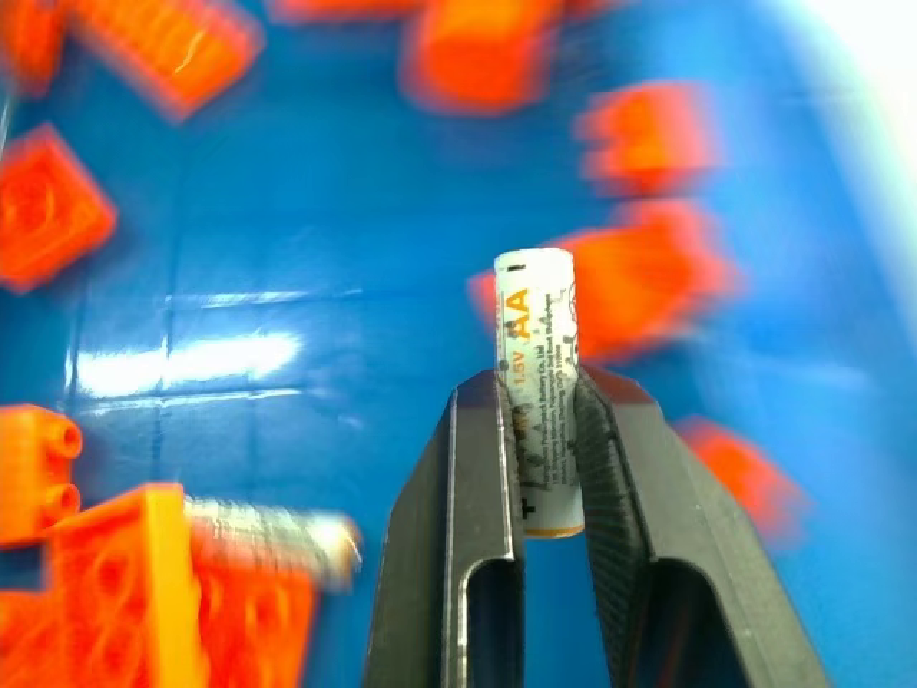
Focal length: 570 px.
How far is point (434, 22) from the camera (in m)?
0.172
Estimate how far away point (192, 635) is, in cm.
10.9
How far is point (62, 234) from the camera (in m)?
0.156
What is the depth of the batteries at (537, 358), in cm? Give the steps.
True span ≈ 4.7 cm
Edge pixels: (534, 248), (542, 536)
Span in the image = √((542 − 534)² + (536 − 248)²) = 288 px
Distance = focal length × true span / span in the image = 570 × 4.7 / 288 = 9.3 cm
